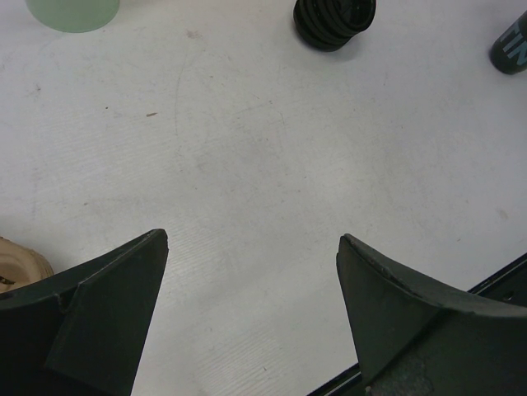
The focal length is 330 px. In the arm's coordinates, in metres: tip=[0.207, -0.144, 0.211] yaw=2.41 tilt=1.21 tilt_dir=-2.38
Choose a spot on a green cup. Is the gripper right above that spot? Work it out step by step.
Green cup: at (64, 16)
Where the gripper would land: (217, 277)
Offset right in the picture ≈ -0.191 m
Offset up in the picture ≈ 0.277 m
Picture right, in the arm's axes = (cos(yaw), sin(yaw)) = (cos(2.41), sin(2.41)) = (-0.744, 0.668)
Picture up, in the arm's axes = (-sin(yaw), cos(yaw)) = (-0.668, -0.744)
Move = offset right · picture right + offset up · picture up = -0.191 · (-0.744, 0.668) + 0.277 · (-0.668, -0.744) = (-0.043, -0.334) m
Goal = tip + move = (0.207, -0.144) + (-0.043, -0.334) = (0.164, -0.478) m
Distance to move = √((-0.043)² + (-0.334)²) = 0.337 m
Lined up (within 0.02 m)? 0.337 ≥ 0.02, so no
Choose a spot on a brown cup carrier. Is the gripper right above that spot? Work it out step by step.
Brown cup carrier: at (22, 267)
Where the gripper would land: (217, 277)
Offset right in the picture ≈ -0.157 m
Offset up in the picture ≈ -0.004 m
Picture right, in the arm's axes = (cos(yaw), sin(yaw)) = (cos(2.41), sin(2.41)) = (-0.744, 0.668)
Picture up, in the arm's axes = (-sin(yaw), cos(yaw)) = (-0.668, -0.744)
Move = offset right · picture right + offset up · picture up = -0.157 · (-0.744, 0.668) + (-0.004) · (-0.668, -0.744) = (0.119, -0.102) m
Goal = tip + move = (0.207, -0.144) + (0.119, -0.102) = (0.326, -0.246) m
Distance to move = √(0.119² + (-0.102)²) = 0.157 m
Lined up (within 0.02 m)? 0.157 ≥ 0.02, so no
